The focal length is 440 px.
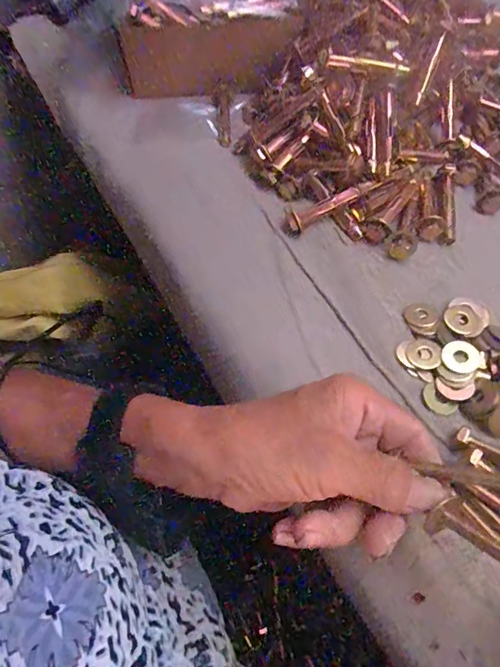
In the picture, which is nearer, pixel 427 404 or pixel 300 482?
pixel 300 482

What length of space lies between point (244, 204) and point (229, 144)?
0.060 meters

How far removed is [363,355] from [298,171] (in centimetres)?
14.7

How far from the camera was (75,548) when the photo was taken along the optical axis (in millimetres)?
218

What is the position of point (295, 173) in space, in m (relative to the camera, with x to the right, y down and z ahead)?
(0.033, -0.119, 0.328)

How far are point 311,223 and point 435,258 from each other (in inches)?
3.53

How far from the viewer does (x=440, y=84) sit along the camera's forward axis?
0.341m

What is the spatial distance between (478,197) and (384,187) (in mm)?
73

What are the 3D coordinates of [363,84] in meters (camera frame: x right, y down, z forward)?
(0.080, -0.176, 0.312)

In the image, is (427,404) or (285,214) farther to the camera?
(285,214)

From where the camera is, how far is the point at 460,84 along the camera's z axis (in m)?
0.347

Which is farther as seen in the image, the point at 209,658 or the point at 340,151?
the point at 340,151

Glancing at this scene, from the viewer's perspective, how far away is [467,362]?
261 mm

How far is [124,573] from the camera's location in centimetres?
23.6

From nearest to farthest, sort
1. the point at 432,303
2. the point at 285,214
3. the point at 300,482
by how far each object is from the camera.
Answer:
1. the point at 300,482
2. the point at 432,303
3. the point at 285,214

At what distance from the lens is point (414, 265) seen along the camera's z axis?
30.6 centimetres

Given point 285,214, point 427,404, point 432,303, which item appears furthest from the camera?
point 285,214

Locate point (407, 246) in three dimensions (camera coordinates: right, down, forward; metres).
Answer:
(0.111, -0.061, 0.310)

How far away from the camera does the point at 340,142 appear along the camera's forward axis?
318 millimetres

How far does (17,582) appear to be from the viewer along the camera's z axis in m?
0.190

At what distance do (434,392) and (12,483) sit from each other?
0.791 feet

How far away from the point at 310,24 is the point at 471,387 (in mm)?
294

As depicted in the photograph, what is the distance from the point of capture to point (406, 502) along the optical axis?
194 mm
